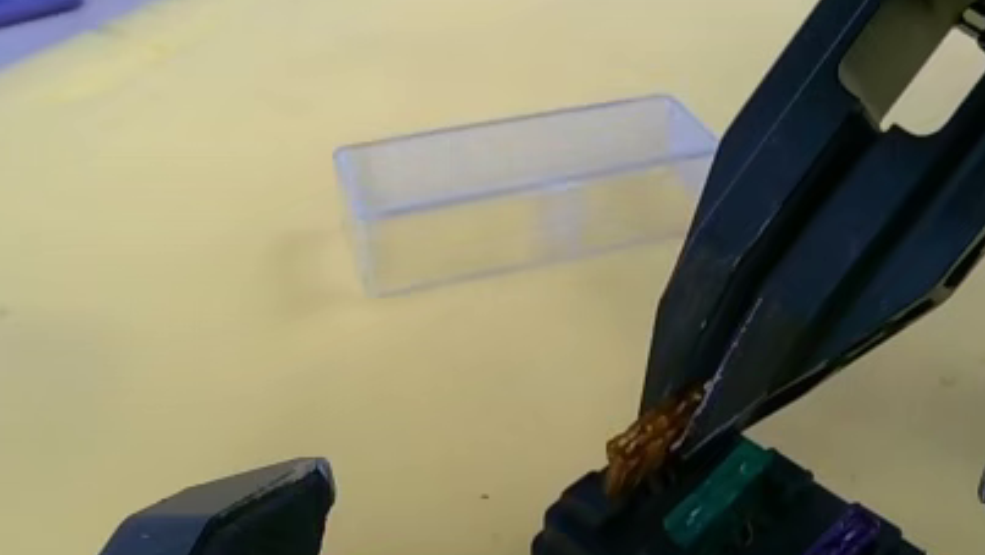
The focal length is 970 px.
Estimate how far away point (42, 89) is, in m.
0.313
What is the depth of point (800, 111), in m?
0.122
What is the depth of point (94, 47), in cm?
33.7
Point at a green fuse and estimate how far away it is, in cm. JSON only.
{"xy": [710, 502], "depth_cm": 13.1}
